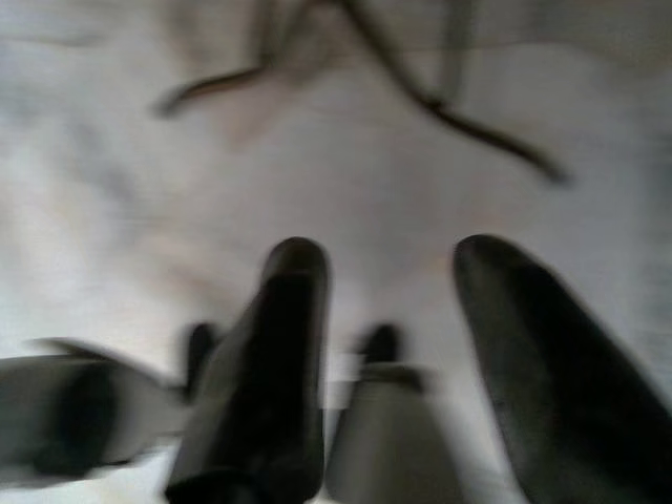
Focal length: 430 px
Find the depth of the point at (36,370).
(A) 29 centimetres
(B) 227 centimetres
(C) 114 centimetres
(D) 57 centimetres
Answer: A
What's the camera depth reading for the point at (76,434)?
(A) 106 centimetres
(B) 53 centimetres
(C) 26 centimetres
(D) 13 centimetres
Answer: C
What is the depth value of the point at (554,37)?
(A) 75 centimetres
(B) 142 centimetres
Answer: A
